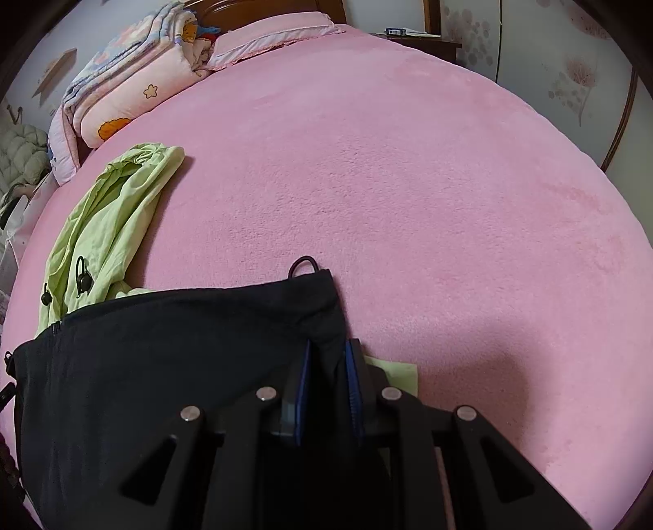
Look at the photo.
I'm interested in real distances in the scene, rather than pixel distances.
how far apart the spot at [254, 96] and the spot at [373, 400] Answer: 47.6 cm
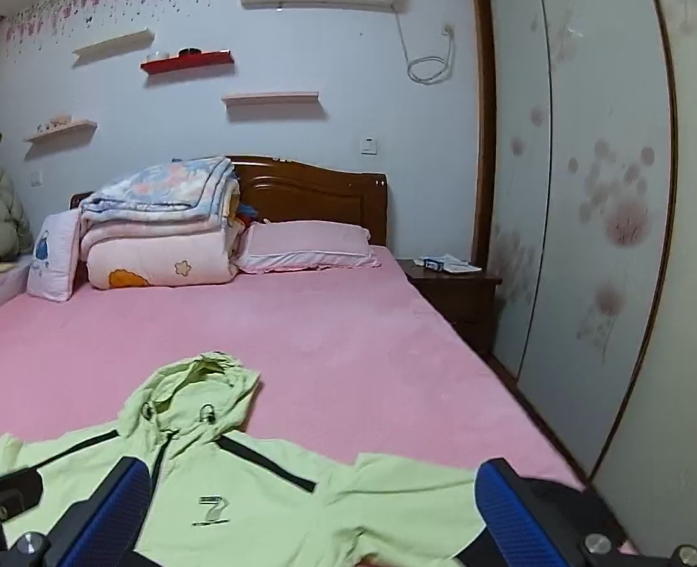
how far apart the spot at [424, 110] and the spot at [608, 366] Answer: 163.9 cm
